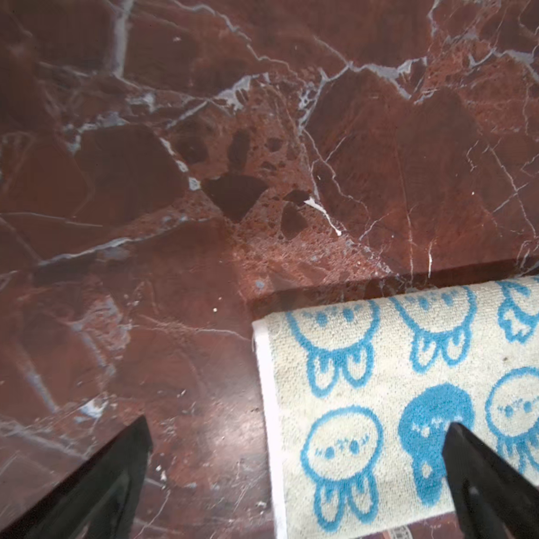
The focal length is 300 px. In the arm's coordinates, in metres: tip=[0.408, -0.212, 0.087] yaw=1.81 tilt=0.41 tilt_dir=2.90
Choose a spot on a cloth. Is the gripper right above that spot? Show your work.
Cloth: pixel (522, 358)
Spot straight below the gripper: (267, 361)
Error right in the picture ~ 0.163 m
Error up in the picture ~ -0.012 m
Picture right, in the arm's axes = (cos(yaw), sin(yaw)) = (cos(1.81), sin(1.81)) = (-0.237, 0.972)
Picture up, in the arm's axes = (-sin(yaw), cos(yaw)) = (-0.972, -0.237)
Move = error right * picture right + error up * picture up = 0.163 * (-0.237, 0.972) + (-0.012) * (-0.972, -0.237) = (-0.027, 0.161) m
New position = tip + move = (0.408, -0.212) + (-0.027, 0.161) = (0.381, -0.051) m
Length of the move = sqrt((-0.027)**2 + 0.161**2) = 0.163 m
Lined up (within 0.02 m)? 0.163 >= 0.02, so no
